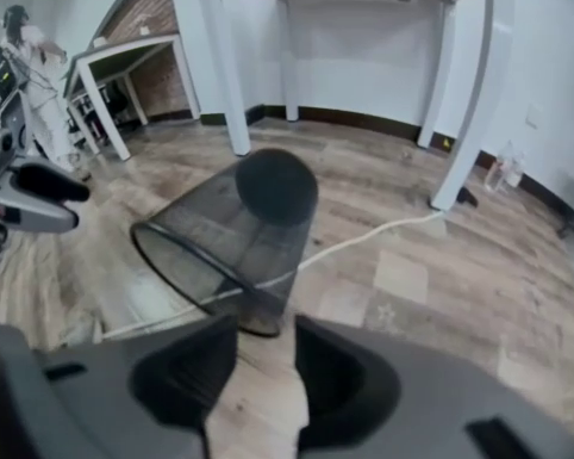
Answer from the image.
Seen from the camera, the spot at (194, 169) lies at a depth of 658 mm.
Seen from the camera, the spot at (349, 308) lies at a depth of 304 mm.
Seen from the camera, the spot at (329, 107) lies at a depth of 891 mm.
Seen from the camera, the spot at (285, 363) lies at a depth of 245 mm.
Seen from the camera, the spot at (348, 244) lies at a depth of 396 mm.
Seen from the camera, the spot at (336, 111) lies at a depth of 887 mm.
